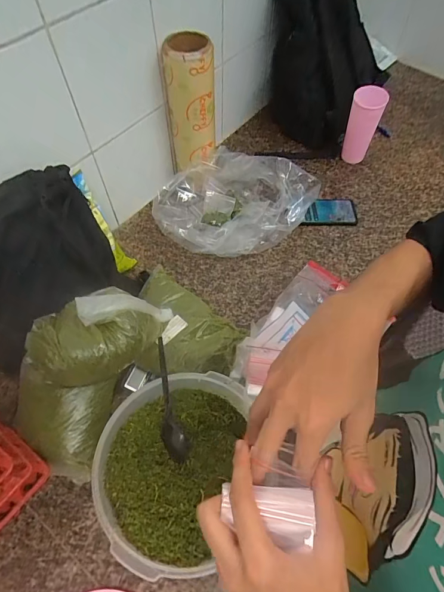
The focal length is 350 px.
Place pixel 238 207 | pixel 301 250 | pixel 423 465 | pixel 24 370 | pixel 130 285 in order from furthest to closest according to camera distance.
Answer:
pixel 238 207
pixel 301 250
pixel 130 285
pixel 24 370
pixel 423 465

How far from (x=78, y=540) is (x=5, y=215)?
49.6cm

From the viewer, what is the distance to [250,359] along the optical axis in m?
0.613

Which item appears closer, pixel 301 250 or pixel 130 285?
pixel 130 285

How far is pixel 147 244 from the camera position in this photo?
2.631ft

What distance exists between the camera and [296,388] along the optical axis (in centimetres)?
27.6

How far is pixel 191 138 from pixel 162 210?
169 mm

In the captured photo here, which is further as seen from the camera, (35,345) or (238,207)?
(238,207)

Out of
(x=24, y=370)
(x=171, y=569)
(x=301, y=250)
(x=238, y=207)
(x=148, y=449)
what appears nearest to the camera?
(x=171, y=569)

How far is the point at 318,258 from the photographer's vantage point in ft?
2.579

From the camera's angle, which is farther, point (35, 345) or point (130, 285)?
point (130, 285)

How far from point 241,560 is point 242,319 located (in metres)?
0.481

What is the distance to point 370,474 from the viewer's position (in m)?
0.265

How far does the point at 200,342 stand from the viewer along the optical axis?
24.37 inches

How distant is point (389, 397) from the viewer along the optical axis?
0.417 meters

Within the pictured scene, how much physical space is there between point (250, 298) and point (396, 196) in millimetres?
490

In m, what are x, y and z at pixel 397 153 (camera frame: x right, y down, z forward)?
(0.496, -0.402, 0.990)

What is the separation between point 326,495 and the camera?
0.286 meters

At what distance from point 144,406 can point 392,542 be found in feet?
1.022

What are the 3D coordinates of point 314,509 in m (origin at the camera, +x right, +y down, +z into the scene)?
(0.071, 0.164, 0.269)

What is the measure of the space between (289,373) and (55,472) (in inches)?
17.00

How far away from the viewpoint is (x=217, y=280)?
751 mm

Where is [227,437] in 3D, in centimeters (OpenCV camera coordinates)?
(0.7, 17.6, 43.7)
